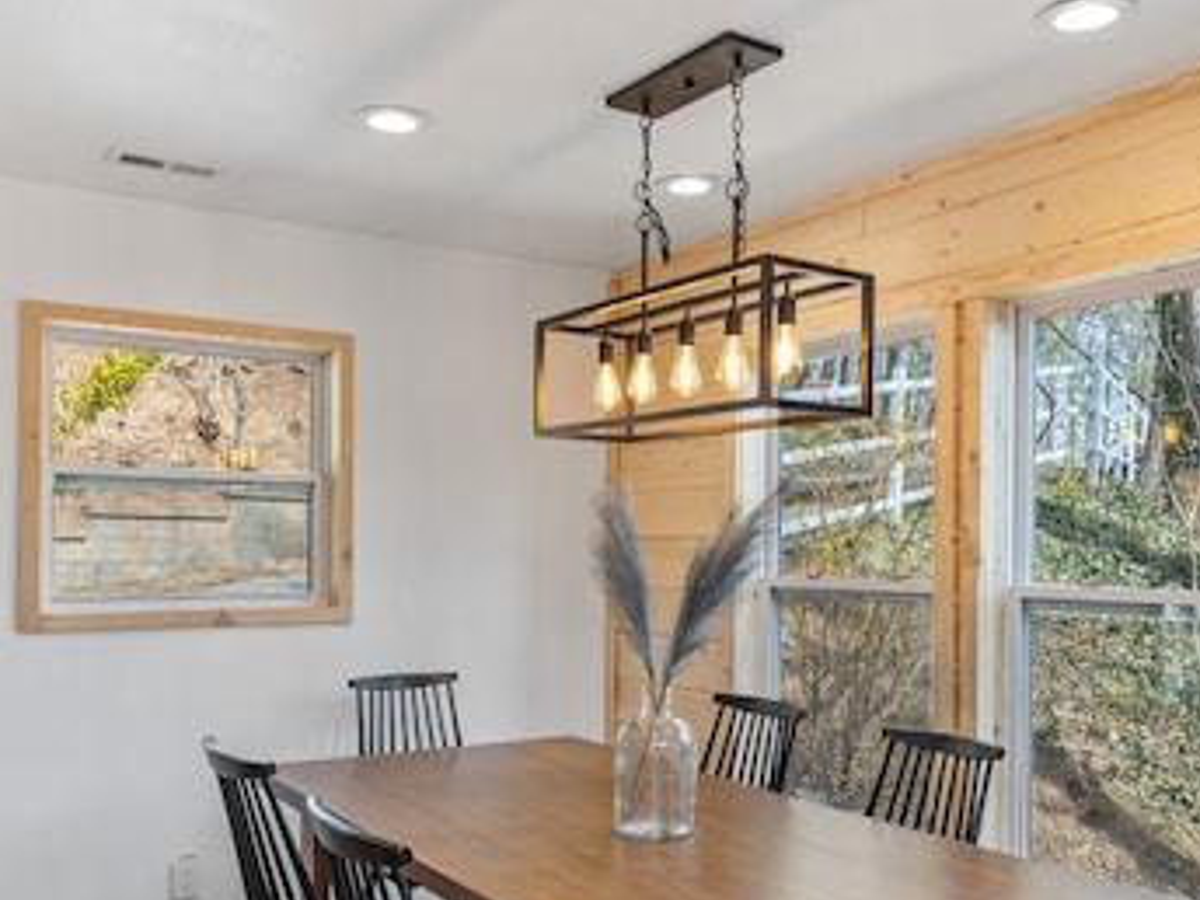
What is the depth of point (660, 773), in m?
2.396
